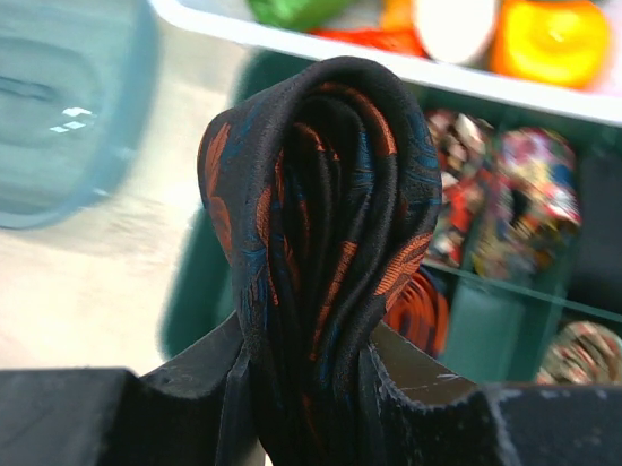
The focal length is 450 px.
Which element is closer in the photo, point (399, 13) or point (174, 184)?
point (399, 13)

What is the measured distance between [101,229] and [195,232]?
14.8 centimetres

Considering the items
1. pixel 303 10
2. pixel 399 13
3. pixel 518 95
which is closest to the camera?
pixel 518 95

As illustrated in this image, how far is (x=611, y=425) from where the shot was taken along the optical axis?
31 mm

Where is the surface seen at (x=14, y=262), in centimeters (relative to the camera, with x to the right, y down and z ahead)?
(-27.5, 2.8, 40.8)

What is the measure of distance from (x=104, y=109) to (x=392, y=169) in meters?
0.403

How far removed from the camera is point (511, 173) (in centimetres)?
28.2

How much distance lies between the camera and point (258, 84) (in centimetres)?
32.3

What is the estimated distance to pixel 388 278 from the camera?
0.086m

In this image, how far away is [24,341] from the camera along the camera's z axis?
0.397 meters

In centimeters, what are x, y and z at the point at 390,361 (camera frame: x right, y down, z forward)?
(1.6, 2.5, 8.7)

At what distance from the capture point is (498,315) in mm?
304

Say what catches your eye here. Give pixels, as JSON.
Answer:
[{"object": "black tie", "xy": [320, 192]}]

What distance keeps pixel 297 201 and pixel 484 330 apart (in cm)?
25.3

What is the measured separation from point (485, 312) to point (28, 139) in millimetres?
431

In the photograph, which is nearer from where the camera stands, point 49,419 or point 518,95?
point 49,419

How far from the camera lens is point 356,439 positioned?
0.311ft

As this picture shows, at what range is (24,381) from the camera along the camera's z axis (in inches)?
1.30
